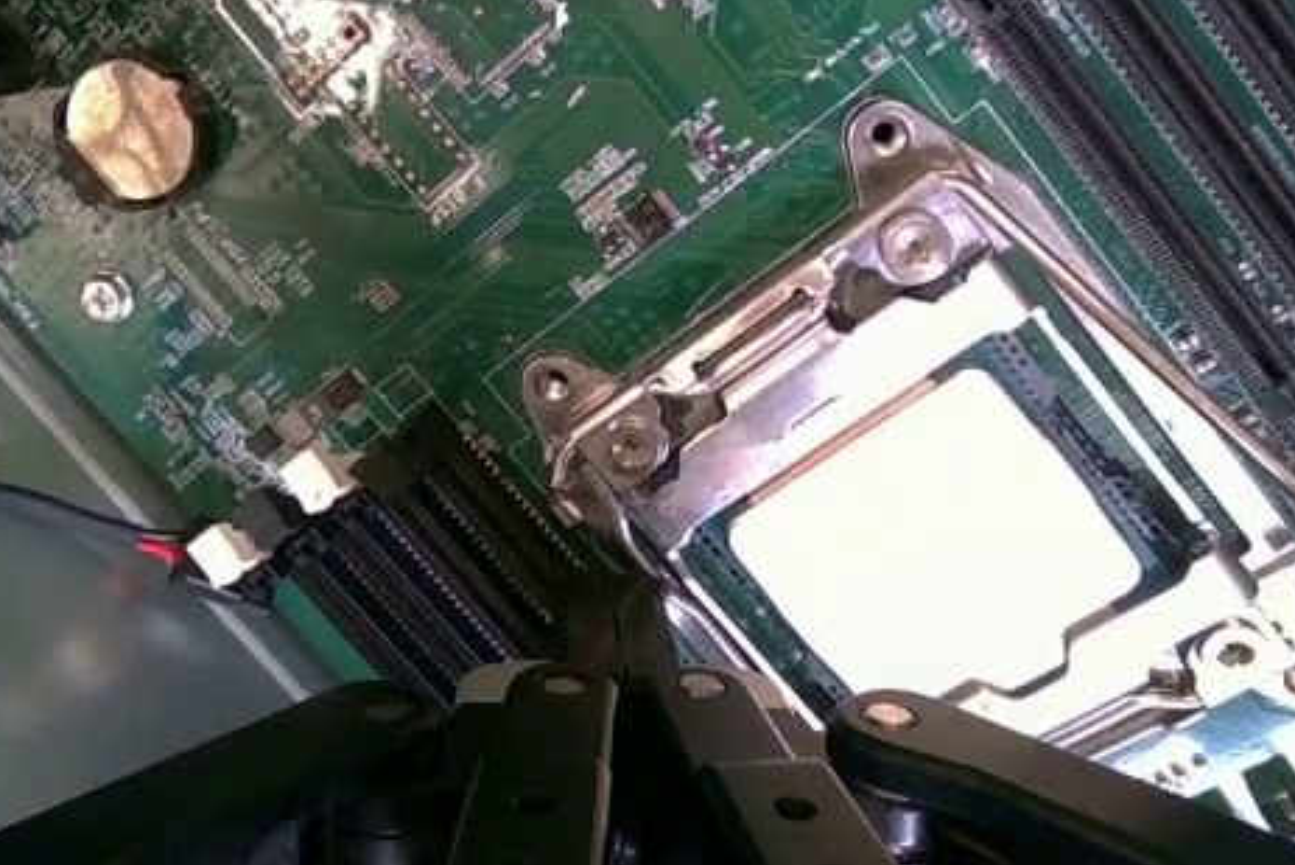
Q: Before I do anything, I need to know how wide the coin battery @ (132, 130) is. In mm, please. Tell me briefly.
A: To fit around the coin battery @ (132, 130), the fingers should spread 21 mm.
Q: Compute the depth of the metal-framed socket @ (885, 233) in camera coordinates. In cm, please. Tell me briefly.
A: Seen from the camera, the metal-framed socket @ (885, 233) lies at a depth of 13.7 cm.
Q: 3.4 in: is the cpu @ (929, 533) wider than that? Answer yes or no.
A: no
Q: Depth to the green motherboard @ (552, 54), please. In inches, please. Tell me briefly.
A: In this image, the depth of the green motherboard @ (552, 54) is roughly 5.7 in.
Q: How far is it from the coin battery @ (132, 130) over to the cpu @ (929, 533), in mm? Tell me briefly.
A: The straight-line distance between the coin battery @ (132, 130) and the cpu @ (929, 533) is 123 mm.
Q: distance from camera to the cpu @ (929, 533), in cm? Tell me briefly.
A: From the lens, the cpu @ (929, 533) is about 14.7 cm away.
